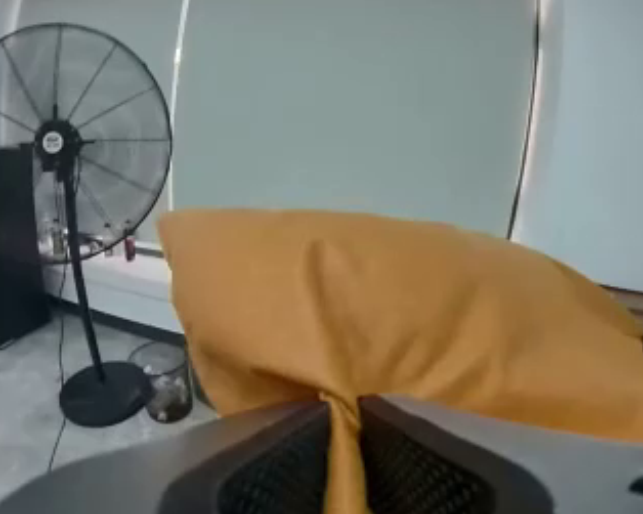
**Between the point at <91, 388> and the point at <324, 361>, which is at greater depth?**
point at <91, 388>

**Any idea how far the point at <437, 70> is from the point at <173, 195> (m)? Leave out the unit.**
1.466

**Which one is more distant from the lens: the point at <230, 160> or the point at <117, 142>?**
point at <230, 160>

**I'd like the distance from the camera to the point at <80, 203>. Answer in m. Leave out the unit.**
0.967

**Looking at this photo, what's the depth of the point at <437, 70> (m)? Leave out the unit.**
1.200

**Report the depth value at the point at <173, 195>. Answer in m. Leave out the unit.**
1.583

